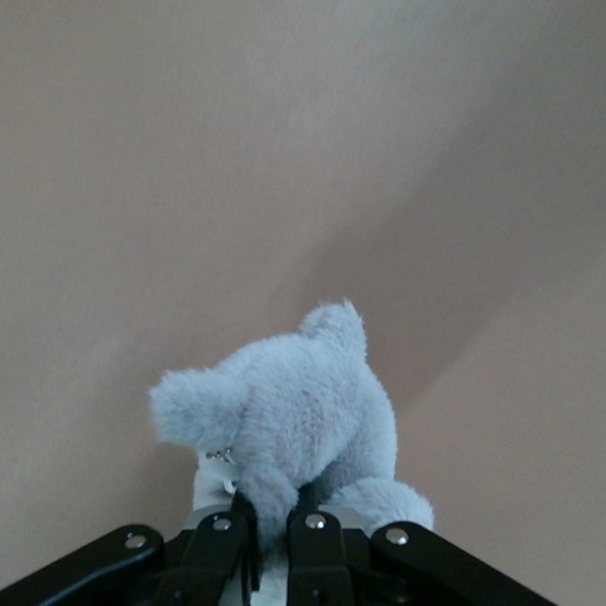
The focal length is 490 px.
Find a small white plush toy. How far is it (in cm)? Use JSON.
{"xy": [293, 410], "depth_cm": 14.4}
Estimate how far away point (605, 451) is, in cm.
27.8
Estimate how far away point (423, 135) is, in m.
0.241
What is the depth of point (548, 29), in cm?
23.5
